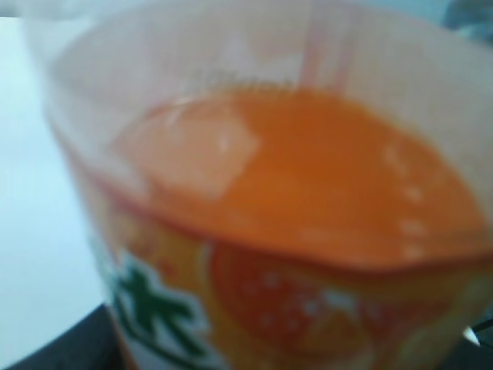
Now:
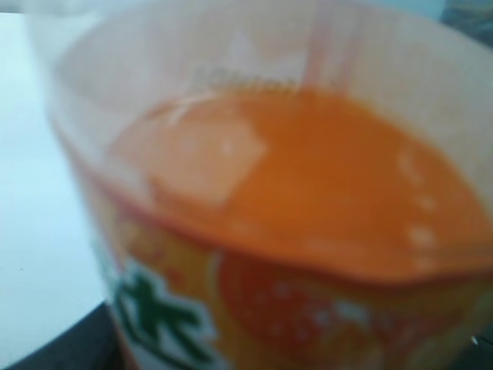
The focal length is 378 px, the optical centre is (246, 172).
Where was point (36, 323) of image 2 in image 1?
[43, 327]
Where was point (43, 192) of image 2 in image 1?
[49, 196]
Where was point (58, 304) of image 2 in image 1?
[65, 308]
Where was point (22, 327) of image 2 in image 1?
[29, 331]
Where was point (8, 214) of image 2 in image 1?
[14, 218]
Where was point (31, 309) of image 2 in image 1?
[37, 313]
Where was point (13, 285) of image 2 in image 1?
[19, 289]
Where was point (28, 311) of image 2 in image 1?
[35, 315]
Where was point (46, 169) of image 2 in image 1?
[52, 173]
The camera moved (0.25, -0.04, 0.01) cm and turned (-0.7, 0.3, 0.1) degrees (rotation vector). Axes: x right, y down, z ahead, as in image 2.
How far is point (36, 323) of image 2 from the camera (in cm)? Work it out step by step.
In image 1: (43, 327)
Lens distortion: small
Without the rotation = (43, 327) rotated by (0.7, -0.3, -0.1) degrees = (42, 322)
Shift in x = 42 − 36 = 6 px, too small to triangulate
Depth ≈ 17.6 cm
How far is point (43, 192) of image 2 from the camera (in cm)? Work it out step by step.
In image 1: (49, 196)
Lens distortion: small
Without the rotation = (49, 196) rotated by (0.7, -0.3, -0.1) degrees = (47, 192)
Shift in x = 47 − 43 = 4 px, too small to triangulate
Depth ≈ 24.3 cm
